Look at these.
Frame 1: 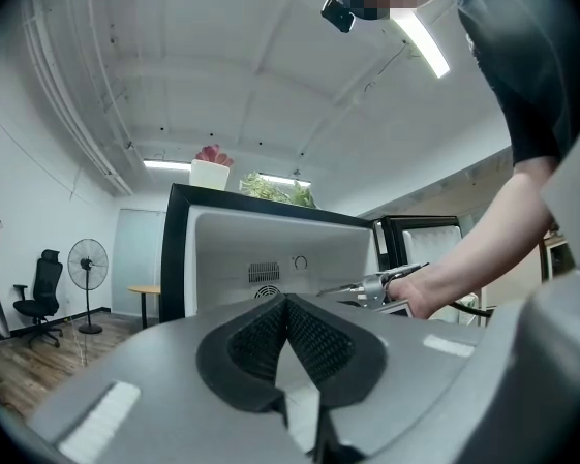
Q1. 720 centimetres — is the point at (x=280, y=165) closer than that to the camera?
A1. Yes.

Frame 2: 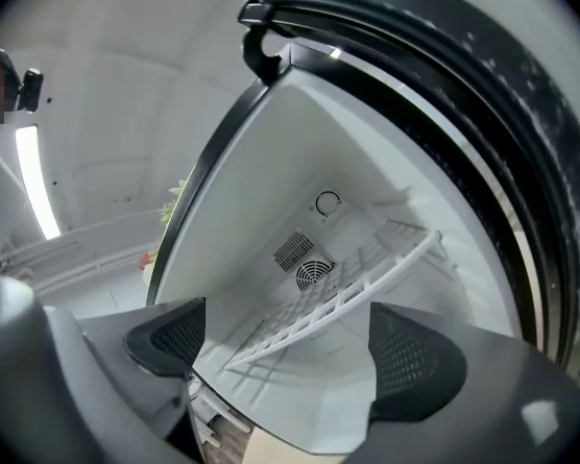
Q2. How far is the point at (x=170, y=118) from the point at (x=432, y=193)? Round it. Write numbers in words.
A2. Three hundred twenty-five centimetres.

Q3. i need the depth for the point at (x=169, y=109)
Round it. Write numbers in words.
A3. One hundred seventy-three centimetres.

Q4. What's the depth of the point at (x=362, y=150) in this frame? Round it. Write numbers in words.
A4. Ten centimetres.

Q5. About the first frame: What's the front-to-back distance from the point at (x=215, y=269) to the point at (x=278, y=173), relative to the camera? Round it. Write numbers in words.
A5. Four hundred nine centimetres.

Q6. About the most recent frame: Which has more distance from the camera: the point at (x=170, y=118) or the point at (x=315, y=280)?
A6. The point at (x=170, y=118).

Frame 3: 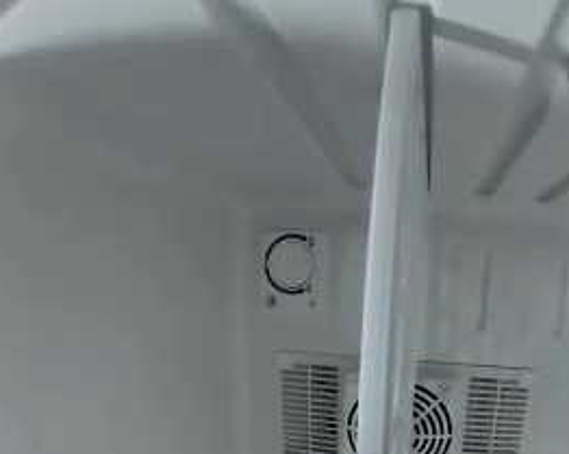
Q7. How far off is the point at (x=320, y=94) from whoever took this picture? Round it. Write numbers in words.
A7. Twelve centimetres.

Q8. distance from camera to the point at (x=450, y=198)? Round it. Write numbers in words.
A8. Twenty-two centimetres.

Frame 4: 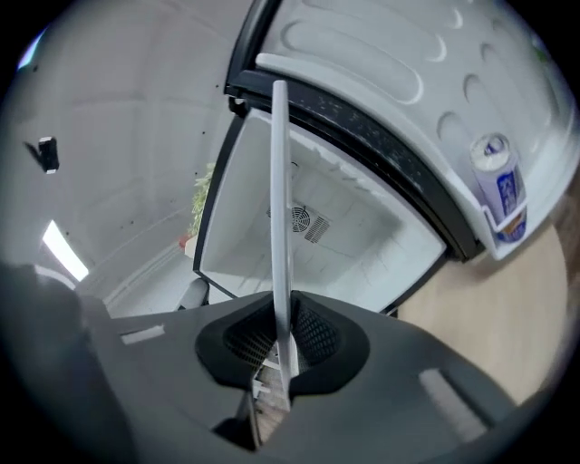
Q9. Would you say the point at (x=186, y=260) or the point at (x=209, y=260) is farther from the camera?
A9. The point at (x=186, y=260).

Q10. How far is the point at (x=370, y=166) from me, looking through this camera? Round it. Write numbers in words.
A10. Sixteen centimetres.

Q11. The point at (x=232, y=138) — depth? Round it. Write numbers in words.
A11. Eighteen centimetres.

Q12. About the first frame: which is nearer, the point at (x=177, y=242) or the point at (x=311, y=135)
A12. The point at (x=177, y=242).

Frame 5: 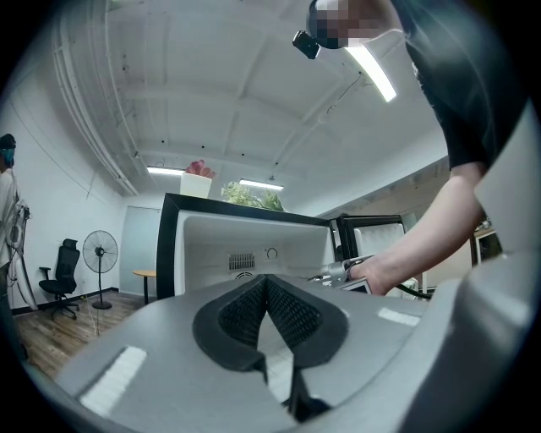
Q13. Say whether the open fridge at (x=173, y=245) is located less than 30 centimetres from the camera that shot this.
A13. Yes.

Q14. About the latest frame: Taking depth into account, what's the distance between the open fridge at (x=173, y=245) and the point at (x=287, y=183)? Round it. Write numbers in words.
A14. Five hundred eleven centimetres.

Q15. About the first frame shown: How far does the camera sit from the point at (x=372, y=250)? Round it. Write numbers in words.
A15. Thirty-five centimetres.

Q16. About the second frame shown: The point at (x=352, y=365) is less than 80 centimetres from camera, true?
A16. Yes.

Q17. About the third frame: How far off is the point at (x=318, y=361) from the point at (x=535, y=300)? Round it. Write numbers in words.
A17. Eighteen centimetres.

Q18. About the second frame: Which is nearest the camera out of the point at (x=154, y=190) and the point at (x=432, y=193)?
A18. The point at (x=432, y=193).

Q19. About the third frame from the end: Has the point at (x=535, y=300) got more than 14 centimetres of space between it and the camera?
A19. Yes.

